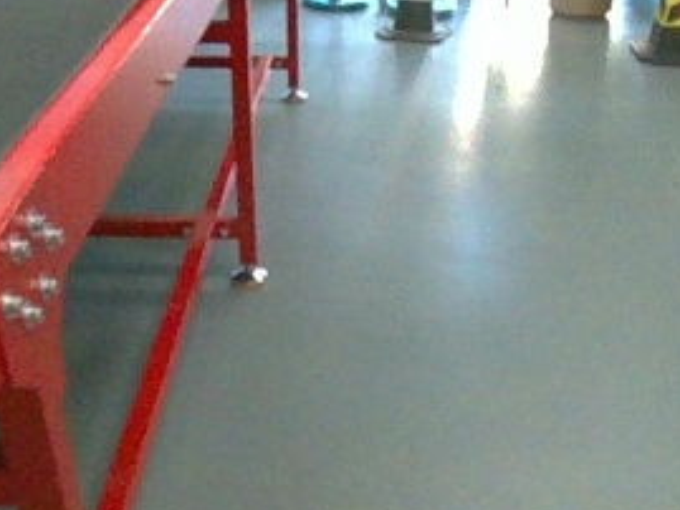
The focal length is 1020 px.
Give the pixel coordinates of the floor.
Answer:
[602,263]

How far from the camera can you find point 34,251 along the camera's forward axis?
740 mm

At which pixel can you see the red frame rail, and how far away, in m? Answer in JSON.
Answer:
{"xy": [49, 241], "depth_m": 0.776}

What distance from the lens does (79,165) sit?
893 millimetres

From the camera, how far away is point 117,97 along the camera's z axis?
102.9 centimetres

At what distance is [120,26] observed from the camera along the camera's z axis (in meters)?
1.20

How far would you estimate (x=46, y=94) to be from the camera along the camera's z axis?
3.066 ft

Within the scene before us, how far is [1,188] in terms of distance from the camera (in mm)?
733

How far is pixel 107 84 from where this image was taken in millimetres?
990
